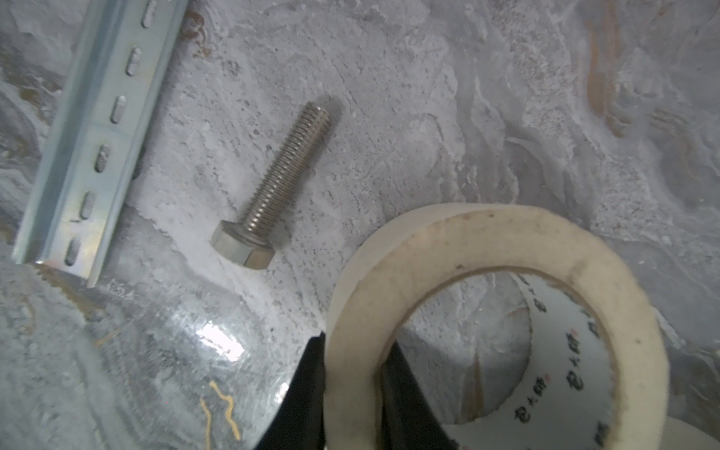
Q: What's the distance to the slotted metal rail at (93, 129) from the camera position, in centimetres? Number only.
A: 10.5
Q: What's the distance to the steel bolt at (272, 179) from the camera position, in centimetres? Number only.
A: 9.8
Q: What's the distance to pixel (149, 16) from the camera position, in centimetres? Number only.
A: 10.5
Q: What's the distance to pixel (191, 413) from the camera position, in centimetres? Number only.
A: 11.2
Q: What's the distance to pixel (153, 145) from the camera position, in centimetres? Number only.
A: 10.8
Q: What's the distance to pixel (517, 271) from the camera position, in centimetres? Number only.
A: 7.9
